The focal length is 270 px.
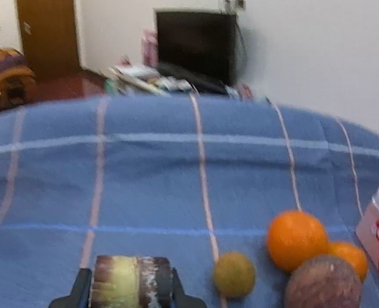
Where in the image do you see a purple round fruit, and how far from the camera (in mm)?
(322, 293), 122 mm

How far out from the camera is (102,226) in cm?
19.0

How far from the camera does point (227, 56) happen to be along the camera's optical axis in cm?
147.3

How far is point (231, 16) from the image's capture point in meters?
1.353

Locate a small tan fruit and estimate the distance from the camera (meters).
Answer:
(233, 281), 0.149 meters

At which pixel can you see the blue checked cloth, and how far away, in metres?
(147,181), 0.231 metres

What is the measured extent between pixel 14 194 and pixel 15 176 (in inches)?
0.82

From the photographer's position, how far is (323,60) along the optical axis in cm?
114.6

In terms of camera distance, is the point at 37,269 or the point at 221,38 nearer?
the point at 37,269

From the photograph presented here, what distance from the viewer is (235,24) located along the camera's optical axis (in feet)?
4.517

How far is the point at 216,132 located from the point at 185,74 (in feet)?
5.298

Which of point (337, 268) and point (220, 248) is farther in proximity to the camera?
point (220, 248)

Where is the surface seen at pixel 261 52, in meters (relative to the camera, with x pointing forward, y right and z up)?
(1.436, 0.436, 0.589)

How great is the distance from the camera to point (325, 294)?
4.77 inches

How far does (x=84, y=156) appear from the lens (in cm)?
23.4

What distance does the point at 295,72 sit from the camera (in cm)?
129.7

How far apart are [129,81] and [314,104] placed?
131.5cm

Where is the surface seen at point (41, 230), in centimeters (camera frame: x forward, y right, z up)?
(17.9, -11.5, -5.7)

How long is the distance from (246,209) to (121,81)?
2121mm

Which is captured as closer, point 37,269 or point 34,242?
point 37,269
